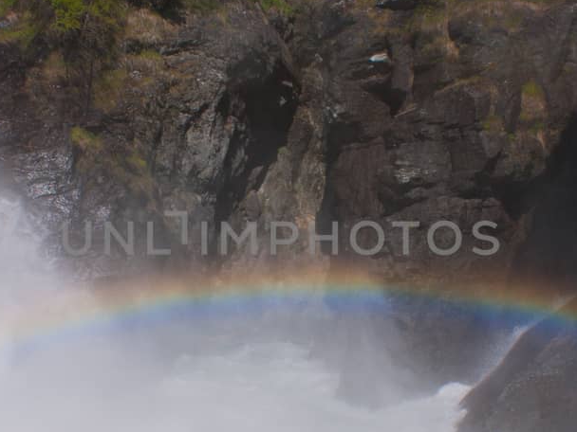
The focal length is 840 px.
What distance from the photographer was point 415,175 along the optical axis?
16.8m

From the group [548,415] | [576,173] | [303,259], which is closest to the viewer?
[548,415]

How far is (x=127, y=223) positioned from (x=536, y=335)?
8.32 m

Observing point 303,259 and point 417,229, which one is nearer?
point 417,229

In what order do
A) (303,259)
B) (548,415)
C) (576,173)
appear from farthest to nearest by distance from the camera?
(303,259) > (576,173) > (548,415)

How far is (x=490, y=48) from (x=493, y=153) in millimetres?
2350

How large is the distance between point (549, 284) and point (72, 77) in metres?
10.8

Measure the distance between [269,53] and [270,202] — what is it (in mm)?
3664

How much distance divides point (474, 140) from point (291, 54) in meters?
6.34

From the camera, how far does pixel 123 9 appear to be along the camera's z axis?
18662mm

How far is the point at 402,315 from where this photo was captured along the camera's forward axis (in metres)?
17.4

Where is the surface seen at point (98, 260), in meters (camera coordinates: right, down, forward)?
(-3.86, 0.90, 16.90)

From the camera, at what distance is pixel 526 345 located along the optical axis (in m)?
15.4

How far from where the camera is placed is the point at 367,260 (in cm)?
1777

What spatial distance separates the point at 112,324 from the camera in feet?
56.8

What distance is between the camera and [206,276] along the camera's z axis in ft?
63.1

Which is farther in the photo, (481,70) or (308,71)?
(308,71)

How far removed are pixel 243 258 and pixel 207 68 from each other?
4.78 m

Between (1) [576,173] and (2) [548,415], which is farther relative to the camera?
(1) [576,173]

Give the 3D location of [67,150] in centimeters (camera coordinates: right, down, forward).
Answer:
(-453, -135, 1716)

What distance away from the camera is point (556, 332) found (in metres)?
14.8

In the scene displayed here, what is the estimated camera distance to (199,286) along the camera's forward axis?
62.8 ft

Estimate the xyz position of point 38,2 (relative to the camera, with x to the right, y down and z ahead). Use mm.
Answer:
(-5464, -4663, 18310)
